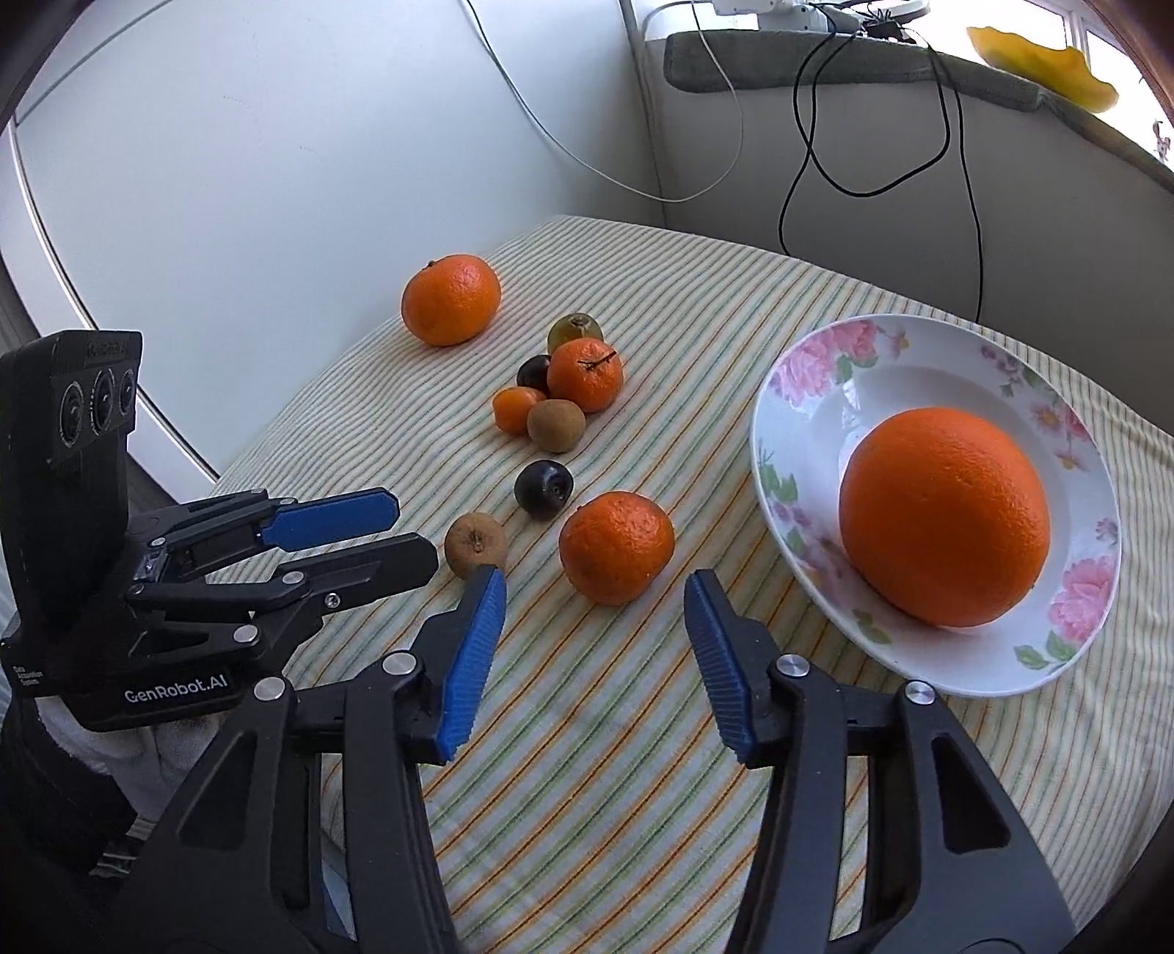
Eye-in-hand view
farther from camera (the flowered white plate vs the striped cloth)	the flowered white plate
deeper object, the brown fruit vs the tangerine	the brown fruit
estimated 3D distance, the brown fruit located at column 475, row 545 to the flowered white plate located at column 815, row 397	15 cm
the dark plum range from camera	18 cm
